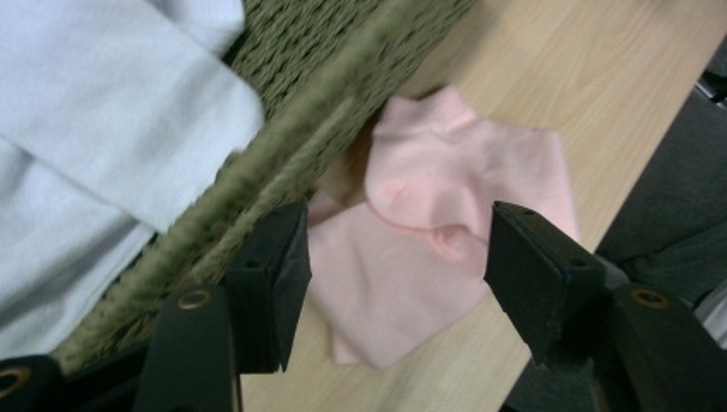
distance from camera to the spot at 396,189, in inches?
Close to 8.2 inches.
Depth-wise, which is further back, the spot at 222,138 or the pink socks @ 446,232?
The pink socks @ 446,232 is the more distant one.
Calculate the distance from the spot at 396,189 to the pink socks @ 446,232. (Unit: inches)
It comes to 1.5 inches.
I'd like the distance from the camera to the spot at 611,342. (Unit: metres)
0.066 metres from the camera.
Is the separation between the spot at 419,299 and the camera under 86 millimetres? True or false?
false
